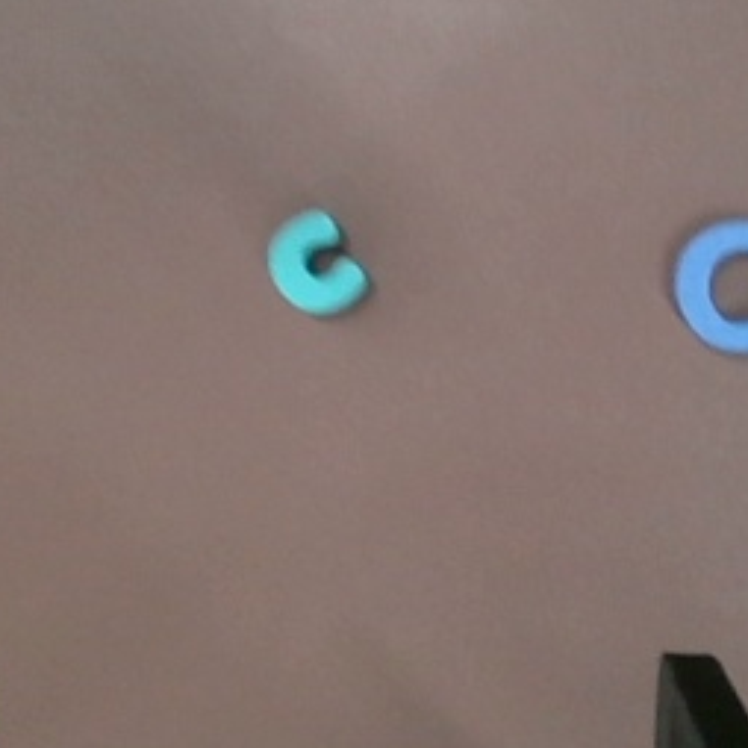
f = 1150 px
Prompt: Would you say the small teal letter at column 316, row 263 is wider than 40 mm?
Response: no

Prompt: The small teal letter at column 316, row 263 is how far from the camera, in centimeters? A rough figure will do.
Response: roughly 30 cm

